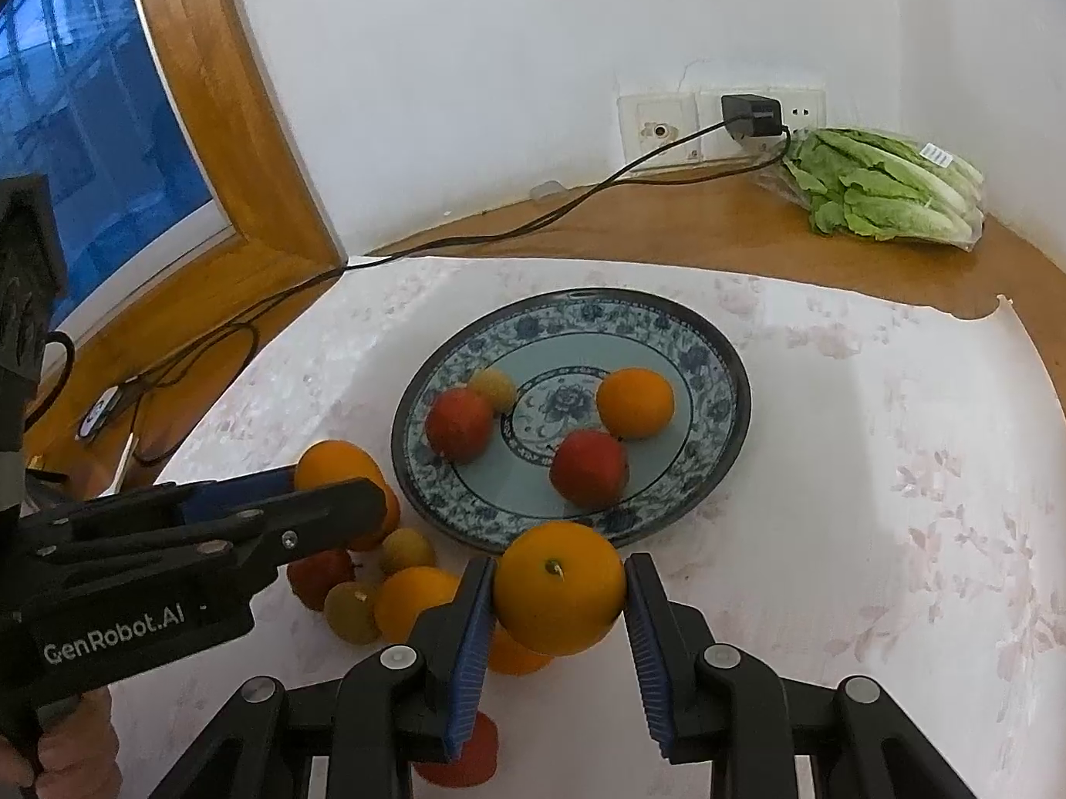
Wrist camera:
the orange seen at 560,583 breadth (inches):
1.2
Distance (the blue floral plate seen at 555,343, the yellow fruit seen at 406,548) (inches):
5.8
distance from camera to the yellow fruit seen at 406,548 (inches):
7.3
